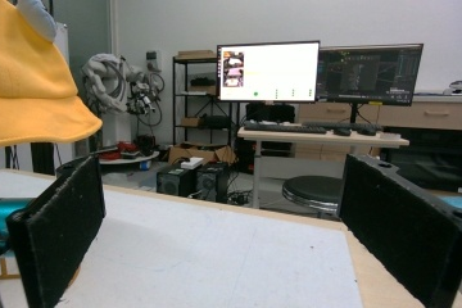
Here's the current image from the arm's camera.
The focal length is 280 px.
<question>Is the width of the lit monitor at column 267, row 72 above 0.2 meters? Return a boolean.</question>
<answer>true</answer>
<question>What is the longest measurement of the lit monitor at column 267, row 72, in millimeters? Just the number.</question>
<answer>600</answer>
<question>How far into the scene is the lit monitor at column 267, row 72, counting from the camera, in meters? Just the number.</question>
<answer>1.738</answer>
